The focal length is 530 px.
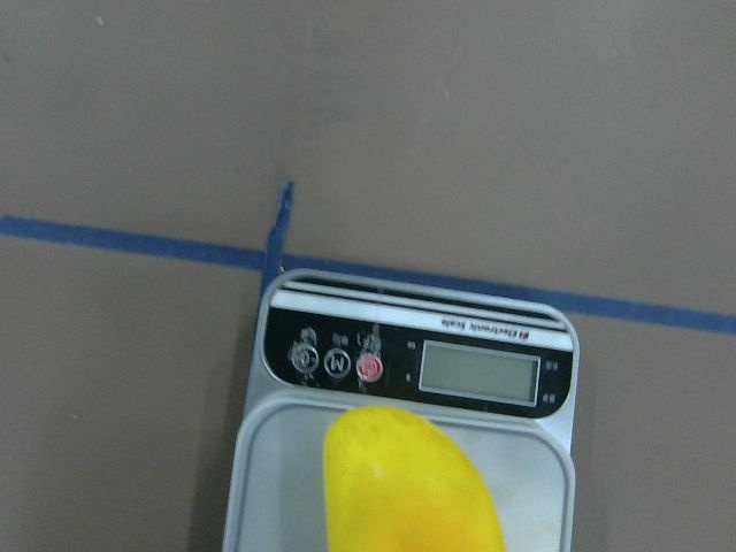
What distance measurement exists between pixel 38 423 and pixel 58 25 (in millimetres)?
202

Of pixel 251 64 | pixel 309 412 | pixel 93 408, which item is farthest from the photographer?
pixel 251 64

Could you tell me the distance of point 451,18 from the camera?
28.5 cm

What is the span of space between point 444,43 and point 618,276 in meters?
0.15

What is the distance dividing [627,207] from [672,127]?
0.171 feet

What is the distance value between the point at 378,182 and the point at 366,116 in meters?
0.04

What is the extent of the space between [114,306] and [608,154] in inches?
10.44

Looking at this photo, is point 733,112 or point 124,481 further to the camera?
point 733,112

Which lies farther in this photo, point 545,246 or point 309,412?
point 545,246

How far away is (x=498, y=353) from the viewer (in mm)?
245

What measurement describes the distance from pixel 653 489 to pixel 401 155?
8.28 inches

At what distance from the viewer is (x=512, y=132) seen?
28.1 cm

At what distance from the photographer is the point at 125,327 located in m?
0.26

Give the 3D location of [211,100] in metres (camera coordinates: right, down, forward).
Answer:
(-0.081, -0.092, 0.275)

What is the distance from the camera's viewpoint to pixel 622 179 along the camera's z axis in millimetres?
281

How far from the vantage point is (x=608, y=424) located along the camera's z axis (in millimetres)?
266

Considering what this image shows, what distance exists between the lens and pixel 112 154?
27.0 cm

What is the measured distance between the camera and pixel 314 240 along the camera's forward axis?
0.888 ft

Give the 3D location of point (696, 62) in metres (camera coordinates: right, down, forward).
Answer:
(0.179, -0.118, 0.290)

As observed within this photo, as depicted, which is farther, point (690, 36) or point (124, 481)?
point (690, 36)

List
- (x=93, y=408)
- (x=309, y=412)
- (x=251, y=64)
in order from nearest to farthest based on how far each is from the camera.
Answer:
(x=309, y=412), (x=93, y=408), (x=251, y=64)

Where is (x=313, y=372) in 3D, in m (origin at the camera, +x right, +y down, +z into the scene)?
(-0.025, 0.042, 0.240)

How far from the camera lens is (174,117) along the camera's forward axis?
0.27 metres
